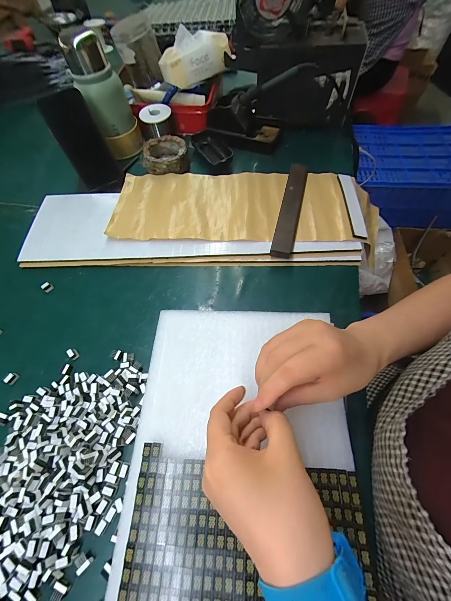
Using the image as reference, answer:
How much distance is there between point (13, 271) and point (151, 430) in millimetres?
359

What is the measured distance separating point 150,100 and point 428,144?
1.103 m

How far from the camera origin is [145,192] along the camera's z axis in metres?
0.461

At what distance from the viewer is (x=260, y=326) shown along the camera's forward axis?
302mm

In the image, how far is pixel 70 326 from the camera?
0.362 metres

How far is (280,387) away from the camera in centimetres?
19.0

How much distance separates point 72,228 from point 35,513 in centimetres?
38.8

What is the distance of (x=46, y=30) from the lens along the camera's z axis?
80.7 centimetres

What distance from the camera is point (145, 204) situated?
0.444m

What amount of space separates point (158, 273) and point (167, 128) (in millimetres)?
329

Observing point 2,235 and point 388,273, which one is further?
point 388,273

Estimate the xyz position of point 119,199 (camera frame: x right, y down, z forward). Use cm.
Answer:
(-19.0, -18.2, 45.4)

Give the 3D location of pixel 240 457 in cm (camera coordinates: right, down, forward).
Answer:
(1.0, 10.6, 16.9)

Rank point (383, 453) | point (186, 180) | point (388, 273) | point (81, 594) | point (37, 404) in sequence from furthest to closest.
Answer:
1. point (388, 273)
2. point (186, 180)
3. point (37, 404)
4. point (81, 594)
5. point (383, 453)

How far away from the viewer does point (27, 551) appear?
235mm

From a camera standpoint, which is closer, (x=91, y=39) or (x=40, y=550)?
(x=40, y=550)

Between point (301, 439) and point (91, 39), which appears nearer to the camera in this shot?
point (301, 439)

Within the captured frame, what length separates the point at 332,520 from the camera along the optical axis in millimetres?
212

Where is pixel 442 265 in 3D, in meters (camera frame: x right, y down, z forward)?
(0.896, -0.143, 1.040)

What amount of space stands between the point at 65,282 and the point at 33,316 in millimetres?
67

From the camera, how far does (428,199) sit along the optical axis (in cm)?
93.2

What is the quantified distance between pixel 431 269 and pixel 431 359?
1142 mm

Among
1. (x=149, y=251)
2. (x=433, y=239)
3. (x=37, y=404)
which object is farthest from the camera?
(x=433, y=239)
